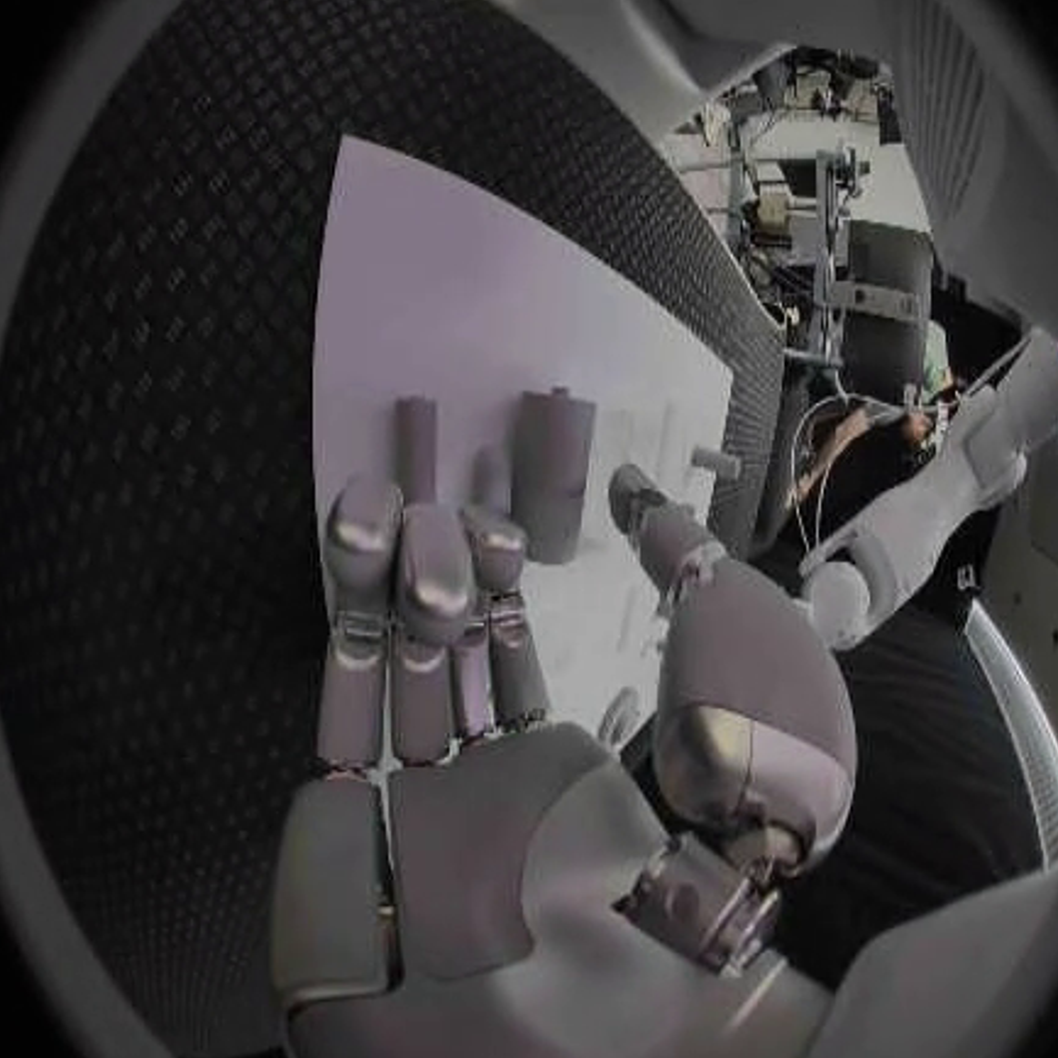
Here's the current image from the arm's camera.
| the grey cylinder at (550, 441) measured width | 3.3 centimeters |
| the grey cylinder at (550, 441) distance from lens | 13.2 centimeters |
